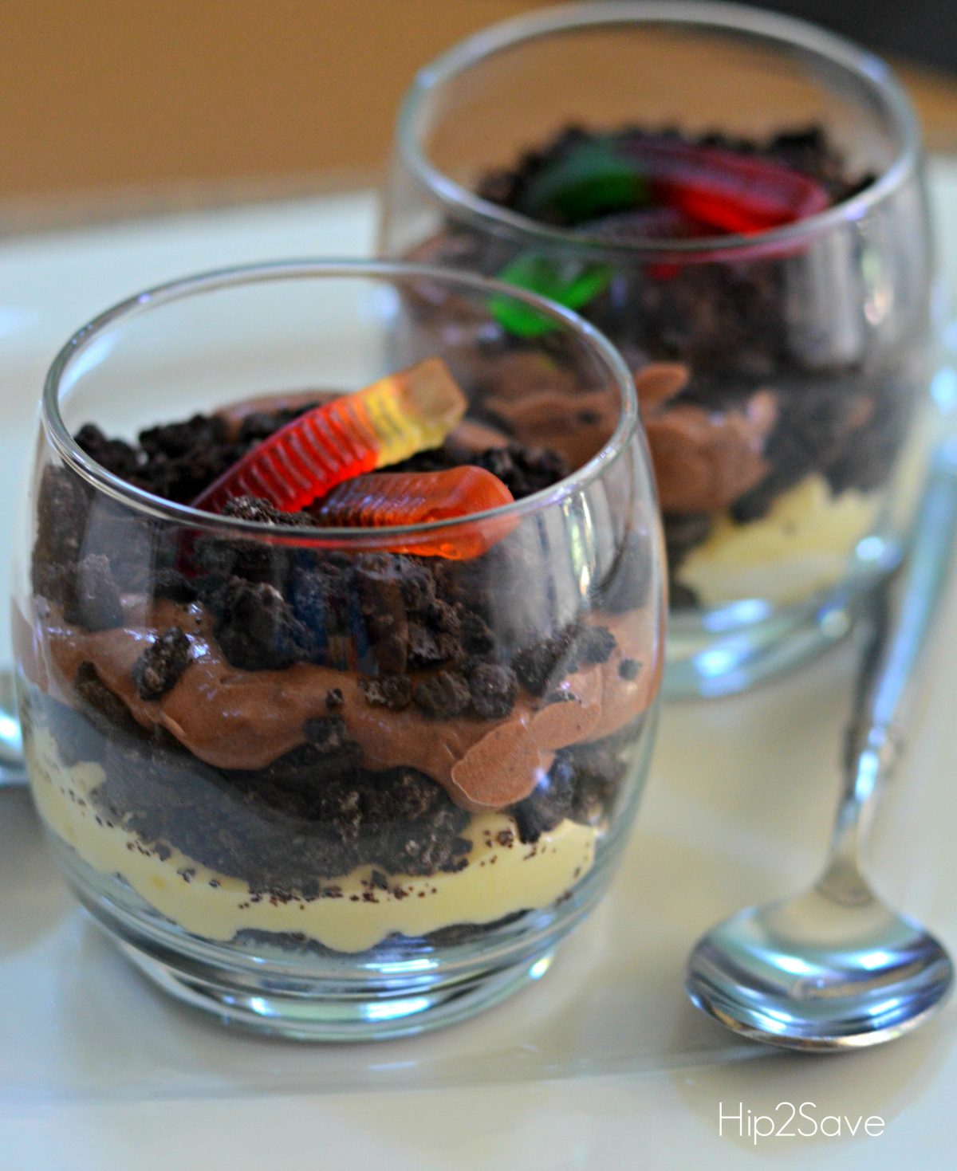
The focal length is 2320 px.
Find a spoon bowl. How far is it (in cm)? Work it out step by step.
Position in the image: (819, 972)
Edge pixels: (687, 972), (952, 972)
Apparent size = 952 − 687 = 265 px
Real size ≈ 3.6 cm
Distance = focal length × real size / apparent size = 2320 × 3.6 / 265 = 31.5 cm
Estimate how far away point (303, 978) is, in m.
0.290
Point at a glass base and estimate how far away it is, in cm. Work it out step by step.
Position in the image: (324, 974)
Edge pixels: (109, 937), (545, 970)
Apparent size = √((545 − 109)² + (970 − 937)²) = 437 px
Real size ≈ 5.6 cm
Distance = focal length × real size / apparent size = 2320 × 5.6 / 437 = 29.7 cm
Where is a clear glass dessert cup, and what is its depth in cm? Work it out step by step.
Position in the image: (330, 666)
Edge pixels: (231, 273), (419, 1028)
Apparent size = √((419 − 231)² + (1028 − 273)²) = 778 px
Real size ≈ 9.5 cm
Distance = focal length × real size / apparent size = 2320 × 9.5 / 778 = 28.3 cm
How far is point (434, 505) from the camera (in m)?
0.288
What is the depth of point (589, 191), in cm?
39.6
